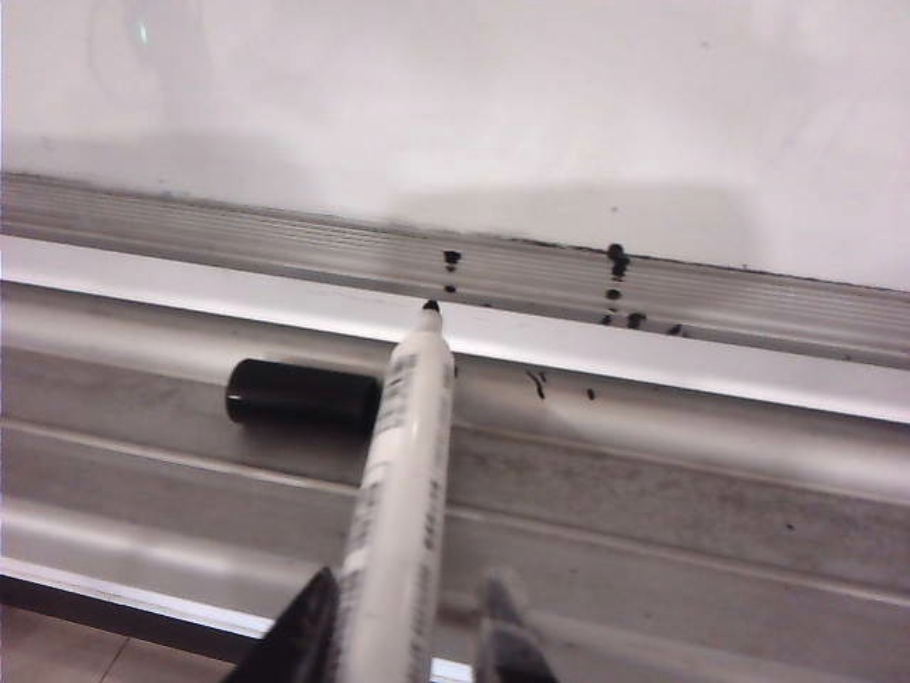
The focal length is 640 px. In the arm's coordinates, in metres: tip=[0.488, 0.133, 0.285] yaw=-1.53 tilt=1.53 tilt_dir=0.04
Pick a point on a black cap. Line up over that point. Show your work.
Black cap: at (302, 392)
Where the gripper would land: (402, 591)
Offset right in the picture ≈ -0.029 m
Offset up in the picture ≈ 0.056 m
Picture right, in the arm's axes = (cos(yaw), sin(yaw)) = (cos(-1.53), sin(-1.53)) = (0.041, -0.999)
Picture up, in the arm's axes = (-sin(yaw), cos(yaw)) = (0.999, 0.041)
Move = offset right × picture right + offset up × picture up = -0.029 × (0.041, -0.999) + 0.056 × (0.999, 0.041) = (0.055, 0.031) m
New position = tip + move = (0.488, 0.133) + (0.055, 0.031) = (0.543, 0.164) m
Distance to move = √(0.055² + 0.031²) = 0.063 m
Lined up already (within 0.02 m)? 0.063 ≥ 0.02, so no
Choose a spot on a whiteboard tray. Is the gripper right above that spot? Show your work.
Whiteboard tray: at (683, 471)
Where the gripper would land: (402, 591)
Offset right in the picture ≈ 0.055 m
Offset up in the picture ≈ 0.042 m
Picture right, in the arm's axes = (cos(yaw), sin(yaw)) = (cos(-1.53), sin(-1.53)) = (0.041, -0.999)
Picture up, in the arm's axes = (-sin(yaw), cos(yaw)) = (0.999, 0.041)
Move = offset right × picture right + offset up × picture up = 0.055 × (0.041, -0.999) + 0.042 × (0.999, 0.041) = (0.044, -0.053) m
New position = tip + move = (0.488, 0.133) + (0.044, -0.053) = (0.532, 0.080) m
Distance to move = √(0.044² + (-0.053)²) = 0.069 m
Lined up (within 0.02 m)? 0.069 ≥ 0.02, so no
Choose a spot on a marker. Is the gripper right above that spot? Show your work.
Marker: at (401, 491)
Where the gripper would land: (402, 591)
Offset right in the picture ≈ 0.000 m
Offset up in the picture ≈ 0.008 m
Picture right, in the arm's axes = (cos(yaw), sin(yaw)) = (cos(-1.53), sin(-1.53)) = (0.041, -0.999)
Picture up, in the arm's axes = (-sin(yaw), cos(yaw)) = (0.999, 0.041)
Move = offset right × picture right + offset up × picture up = 0.000 × (0.041, -0.999) + 0.008 × (0.999, 0.041) = (0.008, 0.000) m
New position = tip + move = (0.488, 0.133) + (0.008, 0.000) = (0.496, 0.133) m
Distance to move = √(0.008² + 0.000²) = 0.008 m
Lined up (within 0.02 m)? 0.008 < 0.02, so yes
